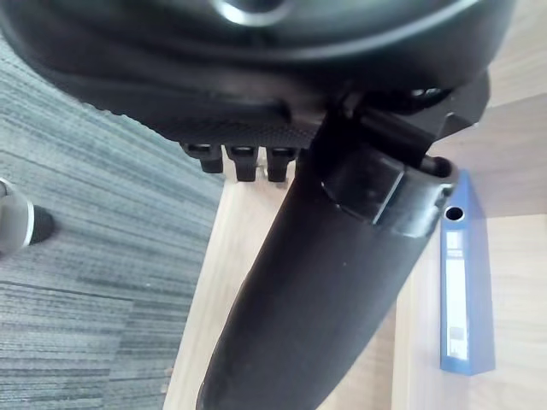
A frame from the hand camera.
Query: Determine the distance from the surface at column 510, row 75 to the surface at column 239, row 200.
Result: About 20.2 inches
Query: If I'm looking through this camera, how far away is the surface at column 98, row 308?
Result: About 17.9 inches
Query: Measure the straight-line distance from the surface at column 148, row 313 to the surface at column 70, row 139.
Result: About 13.7 inches
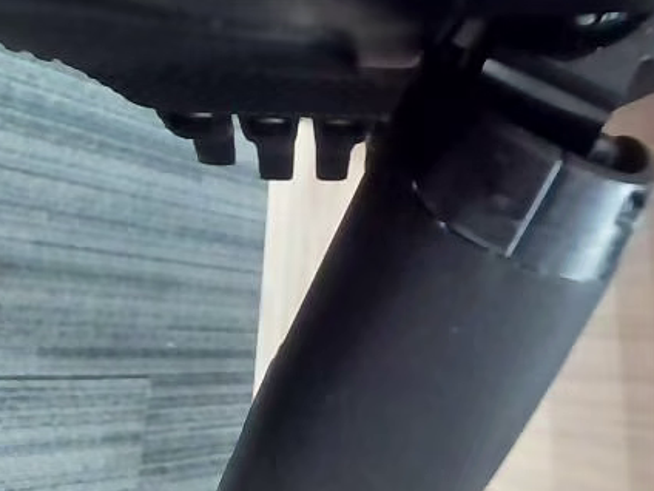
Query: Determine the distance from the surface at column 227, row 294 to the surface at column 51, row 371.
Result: About 7.2 inches
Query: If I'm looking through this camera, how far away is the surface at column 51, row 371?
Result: About 16.9 inches
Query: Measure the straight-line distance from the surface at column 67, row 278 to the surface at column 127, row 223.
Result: About 3.1 inches
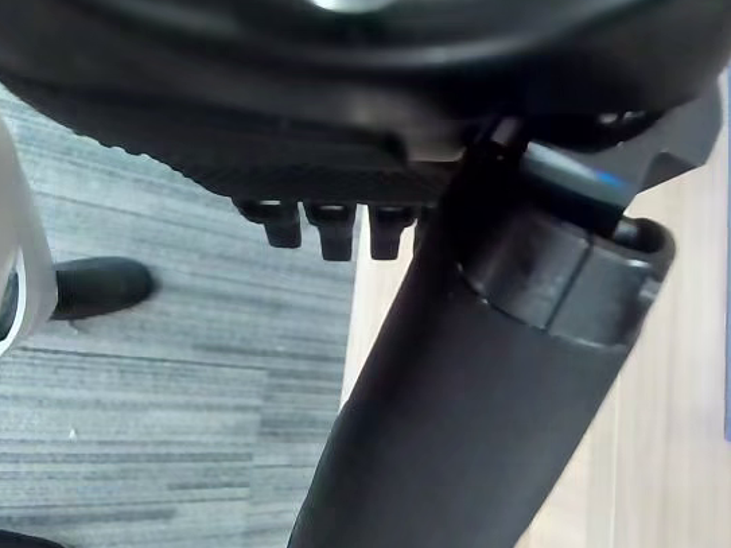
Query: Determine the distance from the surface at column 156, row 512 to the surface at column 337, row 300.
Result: About 14.6 inches
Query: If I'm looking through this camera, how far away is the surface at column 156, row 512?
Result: About 20.2 inches
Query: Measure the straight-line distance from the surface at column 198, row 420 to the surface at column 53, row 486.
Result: About 6.6 inches
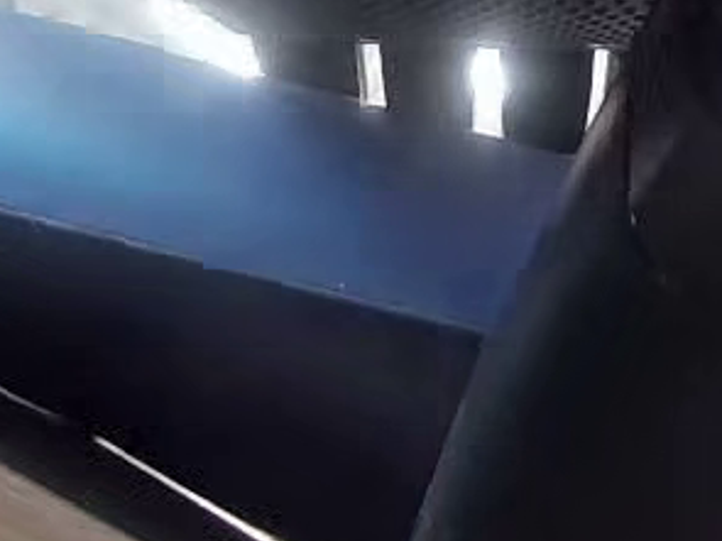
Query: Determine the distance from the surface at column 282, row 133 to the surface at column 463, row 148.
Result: About 1.0 inches
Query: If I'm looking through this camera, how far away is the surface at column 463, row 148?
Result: About 4.0 inches
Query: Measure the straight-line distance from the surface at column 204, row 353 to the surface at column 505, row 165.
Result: About 1.9 inches
